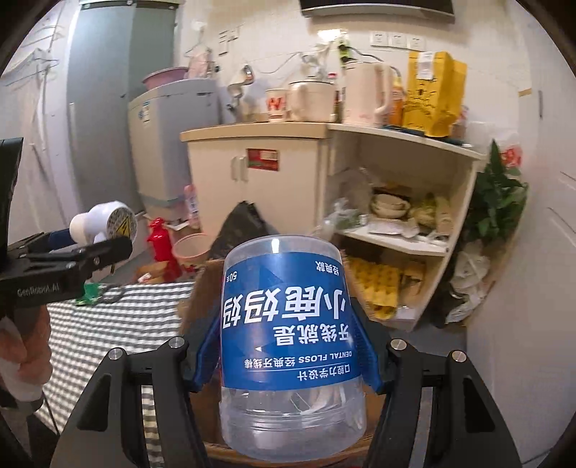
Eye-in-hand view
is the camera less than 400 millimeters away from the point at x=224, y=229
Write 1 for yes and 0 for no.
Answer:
0
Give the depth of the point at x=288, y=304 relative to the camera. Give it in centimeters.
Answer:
approximately 8.2 centimeters
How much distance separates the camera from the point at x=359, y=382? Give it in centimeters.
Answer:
approximately 7.7 centimeters
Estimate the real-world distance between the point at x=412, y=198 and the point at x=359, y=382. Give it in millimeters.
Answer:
approximately 945 millimeters
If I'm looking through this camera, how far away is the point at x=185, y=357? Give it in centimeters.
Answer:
approximately 7.2 centimeters
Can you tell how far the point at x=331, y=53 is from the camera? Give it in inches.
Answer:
approximately 29.6 inches
